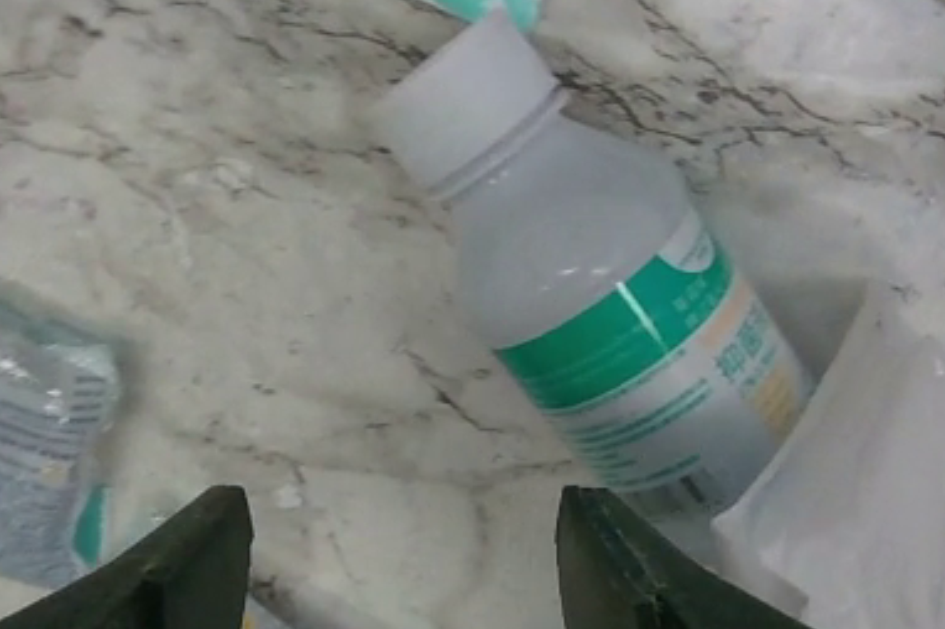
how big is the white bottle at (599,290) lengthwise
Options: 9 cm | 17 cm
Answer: 9 cm
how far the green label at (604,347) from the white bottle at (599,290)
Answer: 1 cm.
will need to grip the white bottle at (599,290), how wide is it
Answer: 4 cm.
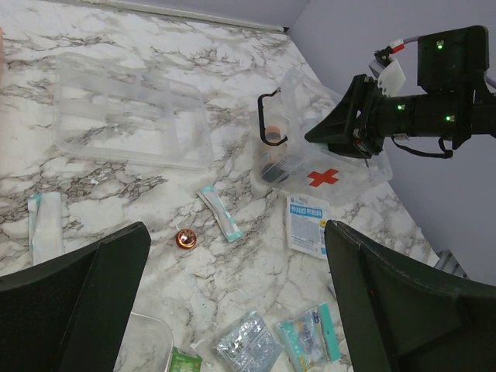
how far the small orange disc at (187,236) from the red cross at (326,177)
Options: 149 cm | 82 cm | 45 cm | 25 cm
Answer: 25 cm
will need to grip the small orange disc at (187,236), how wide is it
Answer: 3 cm.
